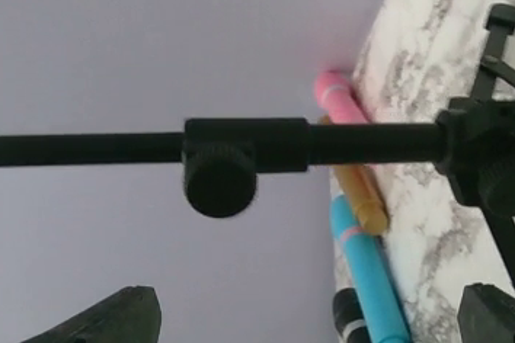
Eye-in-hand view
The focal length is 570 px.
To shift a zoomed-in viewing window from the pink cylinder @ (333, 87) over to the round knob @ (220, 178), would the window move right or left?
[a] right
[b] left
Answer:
b
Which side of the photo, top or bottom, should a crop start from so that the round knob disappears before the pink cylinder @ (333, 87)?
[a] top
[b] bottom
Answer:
b
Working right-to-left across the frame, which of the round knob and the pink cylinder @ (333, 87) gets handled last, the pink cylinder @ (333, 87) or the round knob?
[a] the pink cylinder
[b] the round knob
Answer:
b
